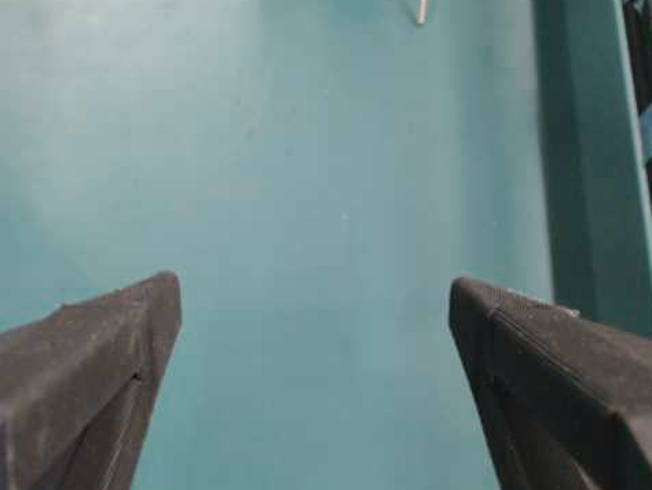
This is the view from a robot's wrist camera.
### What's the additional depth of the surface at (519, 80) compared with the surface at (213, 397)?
around 6.5 centimetres

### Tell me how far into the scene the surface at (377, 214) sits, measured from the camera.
around 28.5 centimetres

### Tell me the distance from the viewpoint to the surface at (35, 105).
around 29.4 centimetres

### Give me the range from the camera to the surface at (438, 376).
around 26.0 centimetres

